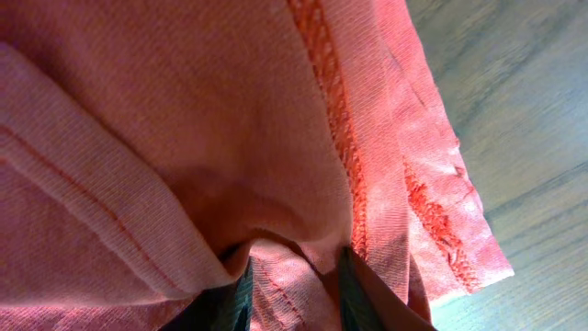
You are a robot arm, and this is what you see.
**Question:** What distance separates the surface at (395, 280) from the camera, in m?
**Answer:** approx. 0.103 m

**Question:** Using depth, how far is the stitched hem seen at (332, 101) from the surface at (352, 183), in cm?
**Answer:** approx. 2.4 cm

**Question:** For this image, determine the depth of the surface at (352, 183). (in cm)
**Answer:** approx. 8.3 cm

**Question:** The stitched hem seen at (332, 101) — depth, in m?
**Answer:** approx. 0.072 m

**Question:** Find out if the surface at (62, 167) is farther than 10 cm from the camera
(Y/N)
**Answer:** N

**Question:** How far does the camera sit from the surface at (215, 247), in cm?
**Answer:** approx. 8.1 cm

